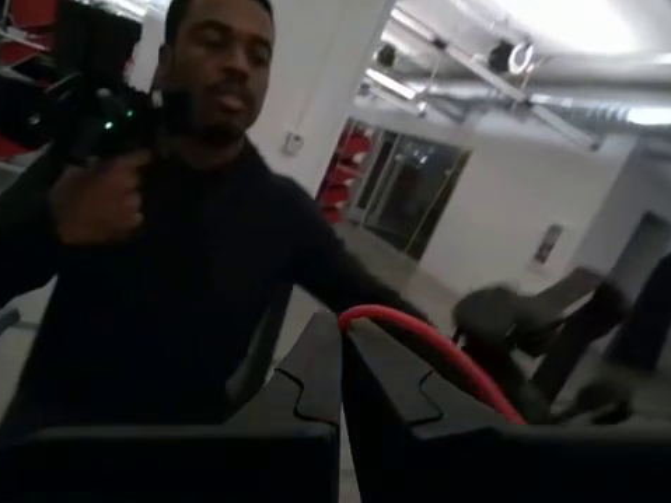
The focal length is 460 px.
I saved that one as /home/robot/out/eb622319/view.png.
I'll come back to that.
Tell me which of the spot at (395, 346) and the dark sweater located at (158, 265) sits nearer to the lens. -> the spot at (395, 346)
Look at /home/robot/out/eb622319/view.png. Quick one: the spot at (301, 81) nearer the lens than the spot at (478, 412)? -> nope
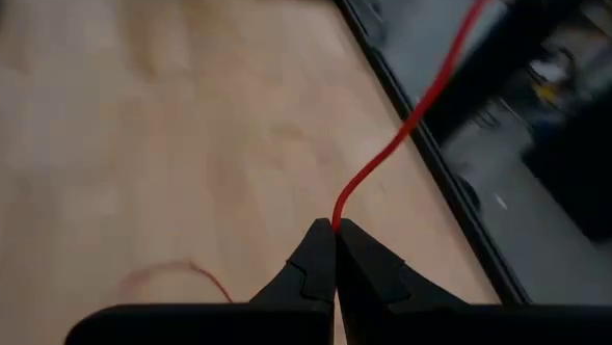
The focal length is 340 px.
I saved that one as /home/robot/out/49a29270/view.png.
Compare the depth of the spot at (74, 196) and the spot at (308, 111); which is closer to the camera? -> the spot at (74, 196)
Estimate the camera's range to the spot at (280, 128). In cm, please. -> 43 centimetres
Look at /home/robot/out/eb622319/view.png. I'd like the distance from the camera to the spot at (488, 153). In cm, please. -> 569 centimetres
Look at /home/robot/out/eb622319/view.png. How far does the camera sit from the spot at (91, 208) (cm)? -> 41 centimetres
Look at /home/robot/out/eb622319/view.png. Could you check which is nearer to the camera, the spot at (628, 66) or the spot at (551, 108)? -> the spot at (628, 66)
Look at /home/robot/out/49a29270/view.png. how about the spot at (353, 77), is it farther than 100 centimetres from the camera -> nope
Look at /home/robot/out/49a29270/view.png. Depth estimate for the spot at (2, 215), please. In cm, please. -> 28 centimetres
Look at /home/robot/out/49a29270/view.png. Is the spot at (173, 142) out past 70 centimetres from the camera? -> nope
